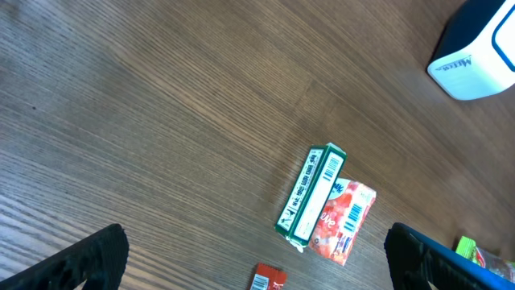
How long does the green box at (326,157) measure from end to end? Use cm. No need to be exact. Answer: 10 centimetres
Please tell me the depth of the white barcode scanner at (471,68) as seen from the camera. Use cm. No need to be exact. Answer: 31 centimetres
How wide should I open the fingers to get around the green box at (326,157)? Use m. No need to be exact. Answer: 0.04 metres
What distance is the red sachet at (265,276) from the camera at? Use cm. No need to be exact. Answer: 26 centimetres
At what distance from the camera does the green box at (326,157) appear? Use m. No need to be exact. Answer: 0.24 metres
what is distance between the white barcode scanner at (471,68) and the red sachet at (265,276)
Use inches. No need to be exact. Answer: 13 inches
